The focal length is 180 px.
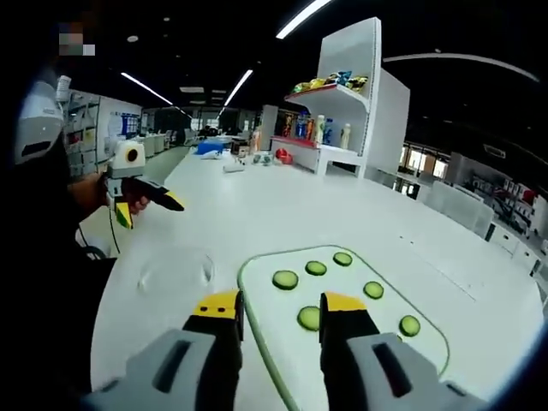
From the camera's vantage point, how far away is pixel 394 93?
2281 mm

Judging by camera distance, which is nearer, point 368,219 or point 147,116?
point 368,219

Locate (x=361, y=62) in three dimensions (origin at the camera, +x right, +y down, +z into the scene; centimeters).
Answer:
(56.4, -104.9, 90.8)

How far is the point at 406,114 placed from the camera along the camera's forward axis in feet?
8.355

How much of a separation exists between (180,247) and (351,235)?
343 millimetres

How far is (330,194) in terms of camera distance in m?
0.648

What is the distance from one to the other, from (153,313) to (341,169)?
1.487 meters

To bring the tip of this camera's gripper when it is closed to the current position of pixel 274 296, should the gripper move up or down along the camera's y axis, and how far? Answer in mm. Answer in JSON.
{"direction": "down", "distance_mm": 53}

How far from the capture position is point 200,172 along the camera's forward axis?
0.716 m

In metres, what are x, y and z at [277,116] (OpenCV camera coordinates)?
(-0.221, -3.270, 6.036)

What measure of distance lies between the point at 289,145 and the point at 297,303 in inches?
44.64

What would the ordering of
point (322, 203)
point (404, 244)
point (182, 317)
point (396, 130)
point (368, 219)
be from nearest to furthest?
point (182, 317)
point (404, 244)
point (368, 219)
point (322, 203)
point (396, 130)

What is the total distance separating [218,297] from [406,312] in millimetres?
240

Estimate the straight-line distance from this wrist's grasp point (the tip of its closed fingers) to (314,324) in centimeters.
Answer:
8.0

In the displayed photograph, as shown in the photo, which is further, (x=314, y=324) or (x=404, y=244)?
(x=404, y=244)

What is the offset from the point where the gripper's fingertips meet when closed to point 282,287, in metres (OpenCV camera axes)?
(-0.014, 0.046, 0.083)

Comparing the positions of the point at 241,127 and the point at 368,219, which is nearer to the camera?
the point at 368,219

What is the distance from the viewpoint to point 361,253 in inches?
12.33

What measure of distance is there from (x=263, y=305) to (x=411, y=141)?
6.025m

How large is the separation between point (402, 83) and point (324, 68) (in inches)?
93.42

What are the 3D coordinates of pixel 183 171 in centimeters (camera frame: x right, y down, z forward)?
(-44.1, -15.3, 70.0)

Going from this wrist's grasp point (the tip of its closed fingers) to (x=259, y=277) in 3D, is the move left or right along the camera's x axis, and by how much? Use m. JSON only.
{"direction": "left", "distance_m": 0.043}

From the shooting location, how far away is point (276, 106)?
586.5 centimetres

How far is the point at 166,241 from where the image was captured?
264 millimetres

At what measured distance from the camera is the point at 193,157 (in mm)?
1080

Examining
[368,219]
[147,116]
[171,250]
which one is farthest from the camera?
[147,116]

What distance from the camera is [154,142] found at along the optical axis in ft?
16.359
